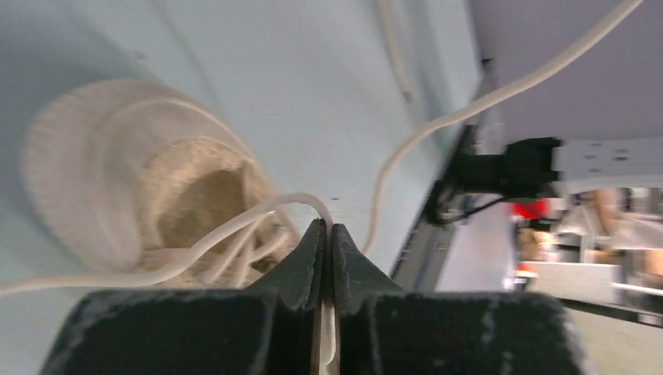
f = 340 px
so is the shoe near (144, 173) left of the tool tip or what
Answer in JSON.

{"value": true}

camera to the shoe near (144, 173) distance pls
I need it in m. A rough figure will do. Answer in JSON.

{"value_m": 0.14}

